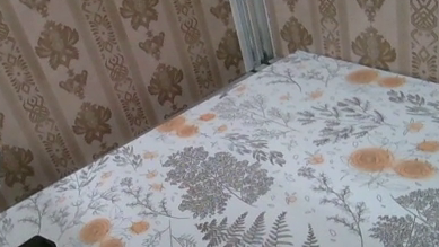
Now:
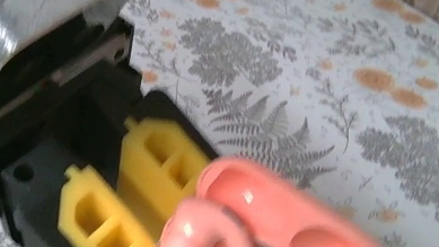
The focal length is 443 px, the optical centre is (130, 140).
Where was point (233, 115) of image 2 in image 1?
[232, 245]
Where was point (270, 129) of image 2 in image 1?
out of view
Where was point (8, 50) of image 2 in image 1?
moved
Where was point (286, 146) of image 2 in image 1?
out of view
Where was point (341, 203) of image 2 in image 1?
out of view
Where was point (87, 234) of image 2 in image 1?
out of view
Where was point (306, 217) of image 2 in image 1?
out of view
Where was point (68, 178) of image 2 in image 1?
out of view
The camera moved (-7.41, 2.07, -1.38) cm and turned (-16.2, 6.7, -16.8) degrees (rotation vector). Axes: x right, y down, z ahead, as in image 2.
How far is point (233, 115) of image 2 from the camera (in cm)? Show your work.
In image 1: (232, 245)
Lens distortion: small
Corrected for the turn = (232, 245) rotated by (16.2, -6.7, 16.8) degrees = (162, 135)
Shift in x = 162 - 233 = -71 px
Pixels from centre = 162 - 130 = 32 px
Depth = (focal length × move right - pixels from centre × move ahead) / shift = (443 × (-7.41) - 32 × (-1.38)) / (-71) = (-3282.63 - (-44.16)) / (-71) = -3238.47 / (-71) = 45.6 cm
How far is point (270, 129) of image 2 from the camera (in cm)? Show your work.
In image 1: out of view, so can't triangulate
Depth ≈ 43.9 cm
